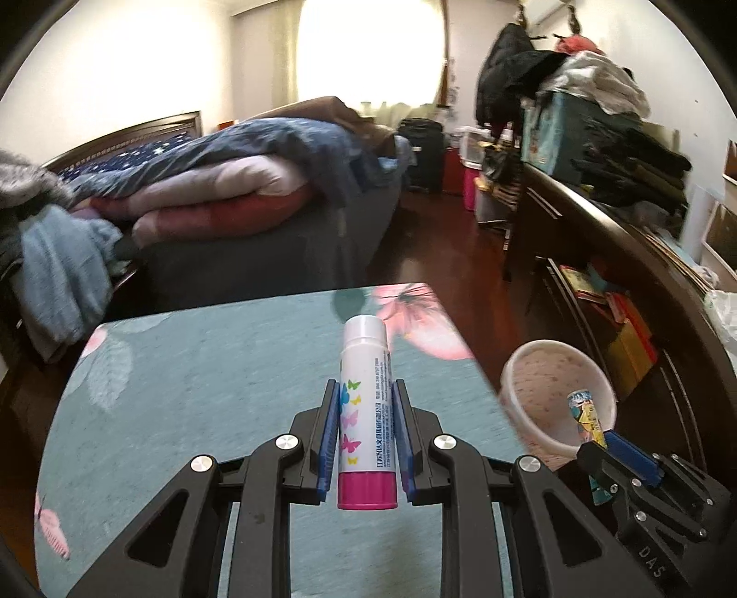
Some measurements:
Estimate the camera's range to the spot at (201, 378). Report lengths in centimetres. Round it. Close to 27 cm.
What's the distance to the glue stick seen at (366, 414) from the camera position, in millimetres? 101 mm.
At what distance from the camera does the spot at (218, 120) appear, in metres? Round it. 2.28 m, roughly.
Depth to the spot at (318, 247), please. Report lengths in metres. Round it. Approximately 0.59 m.
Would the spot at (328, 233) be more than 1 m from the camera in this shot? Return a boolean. False
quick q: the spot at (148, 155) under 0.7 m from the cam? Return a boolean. False
